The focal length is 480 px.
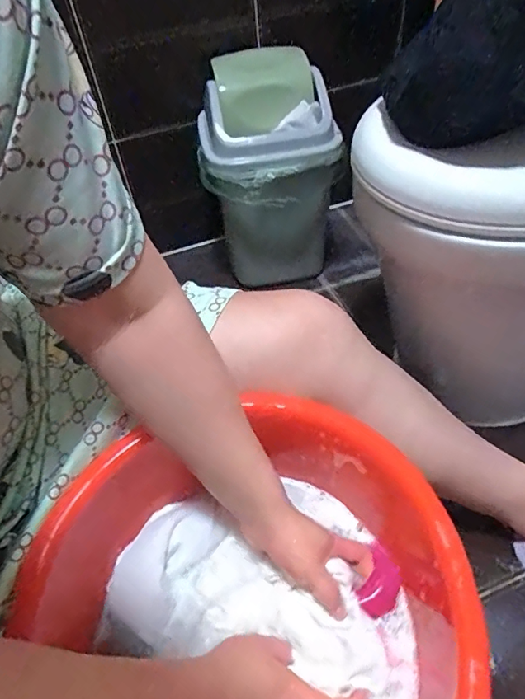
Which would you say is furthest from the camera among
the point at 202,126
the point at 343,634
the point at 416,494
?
the point at 202,126

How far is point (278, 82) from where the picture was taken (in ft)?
2.79

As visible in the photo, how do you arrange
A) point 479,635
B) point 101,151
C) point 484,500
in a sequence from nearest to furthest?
point 101,151, point 479,635, point 484,500

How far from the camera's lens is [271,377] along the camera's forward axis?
0.48 metres

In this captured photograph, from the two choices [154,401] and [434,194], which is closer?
[154,401]

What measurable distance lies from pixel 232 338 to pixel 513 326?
35.4 centimetres

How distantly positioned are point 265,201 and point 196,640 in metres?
0.65

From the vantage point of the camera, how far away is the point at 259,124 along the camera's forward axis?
807 millimetres

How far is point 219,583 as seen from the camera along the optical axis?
0.48 m

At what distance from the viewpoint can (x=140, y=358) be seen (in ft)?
1.22

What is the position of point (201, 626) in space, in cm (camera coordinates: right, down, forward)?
(-5.6, 25.1, 43.5)

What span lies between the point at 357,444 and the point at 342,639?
0.18 metres

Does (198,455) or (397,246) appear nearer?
(198,455)

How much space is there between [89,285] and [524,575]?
63.5 centimetres

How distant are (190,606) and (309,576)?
12.2 cm

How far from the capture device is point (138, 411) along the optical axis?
386 millimetres

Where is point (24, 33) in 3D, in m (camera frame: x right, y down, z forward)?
(-0.113, -0.150, 0.228)

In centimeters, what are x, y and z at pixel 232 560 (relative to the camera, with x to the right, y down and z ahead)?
(-3.1, 21.8, 49.7)

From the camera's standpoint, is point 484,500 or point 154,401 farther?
point 484,500

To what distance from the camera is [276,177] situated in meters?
0.81

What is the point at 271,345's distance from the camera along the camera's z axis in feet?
1.59

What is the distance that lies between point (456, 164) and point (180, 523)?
448 millimetres

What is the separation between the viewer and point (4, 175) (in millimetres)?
254
